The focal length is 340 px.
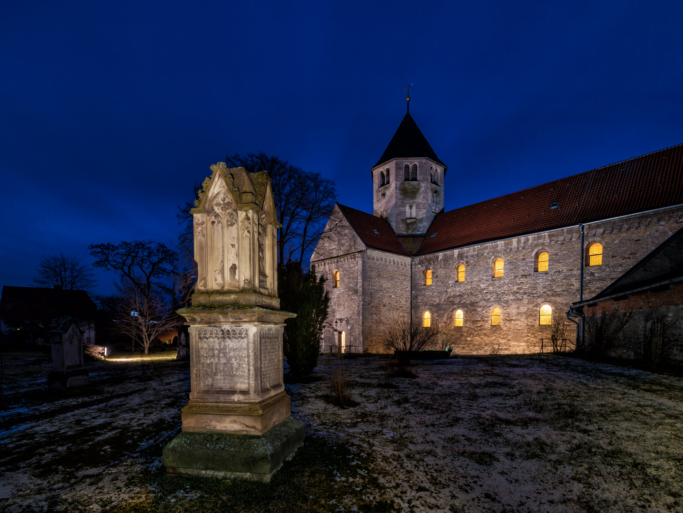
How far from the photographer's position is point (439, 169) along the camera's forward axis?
2666 cm

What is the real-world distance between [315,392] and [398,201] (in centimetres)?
2065

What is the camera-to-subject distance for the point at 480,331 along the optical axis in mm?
19793

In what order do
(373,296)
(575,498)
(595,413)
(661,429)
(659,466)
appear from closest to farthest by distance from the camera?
1. (575,498)
2. (659,466)
3. (661,429)
4. (595,413)
5. (373,296)

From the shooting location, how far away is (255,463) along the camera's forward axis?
310 centimetres

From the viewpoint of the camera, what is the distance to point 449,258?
21.8 m

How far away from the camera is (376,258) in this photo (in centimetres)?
2219

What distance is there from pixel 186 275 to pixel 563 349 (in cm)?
2126

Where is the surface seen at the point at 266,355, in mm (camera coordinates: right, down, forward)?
(-802, 1058, 3653)

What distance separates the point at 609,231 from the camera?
15700 mm

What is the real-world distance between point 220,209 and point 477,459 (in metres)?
3.87

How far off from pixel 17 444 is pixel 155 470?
2.43 meters

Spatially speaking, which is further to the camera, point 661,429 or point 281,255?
point 281,255

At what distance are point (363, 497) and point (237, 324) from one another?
1924 millimetres

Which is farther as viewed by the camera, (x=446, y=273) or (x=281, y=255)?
(x=446, y=273)

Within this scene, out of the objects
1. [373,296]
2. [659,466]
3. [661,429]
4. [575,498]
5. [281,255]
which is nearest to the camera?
[575,498]

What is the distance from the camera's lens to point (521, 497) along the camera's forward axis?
9.36 feet

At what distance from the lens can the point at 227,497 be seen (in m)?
2.80

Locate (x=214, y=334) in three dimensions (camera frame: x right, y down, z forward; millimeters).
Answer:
(-1309, 797, 3510)

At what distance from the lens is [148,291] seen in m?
26.0

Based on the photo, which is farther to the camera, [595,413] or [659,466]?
[595,413]

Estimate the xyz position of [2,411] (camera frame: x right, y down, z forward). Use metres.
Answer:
(-5.93, 2.71, 6.08)

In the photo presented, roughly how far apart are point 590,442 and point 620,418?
1.40 metres
